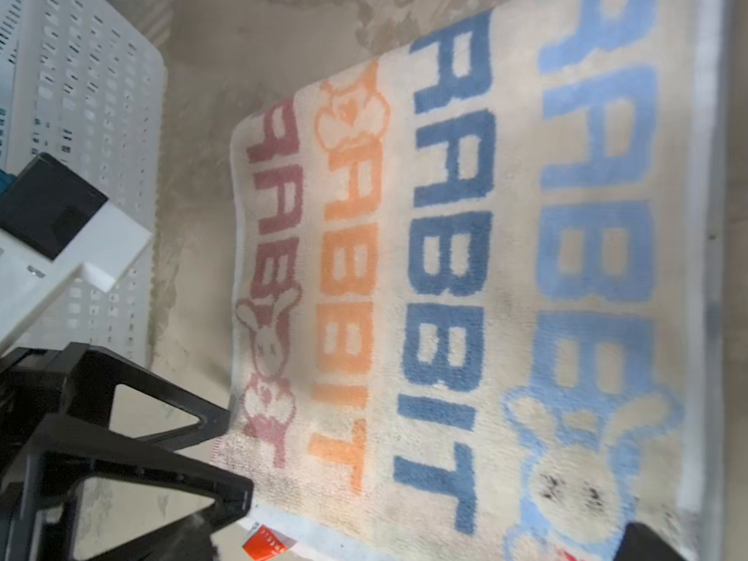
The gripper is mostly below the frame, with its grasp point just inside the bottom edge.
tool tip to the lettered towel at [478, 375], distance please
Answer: Approximately 91 mm.
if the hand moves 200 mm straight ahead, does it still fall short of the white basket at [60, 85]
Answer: yes
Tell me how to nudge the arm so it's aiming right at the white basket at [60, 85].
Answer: Adjust 248 mm left and 90 mm up.
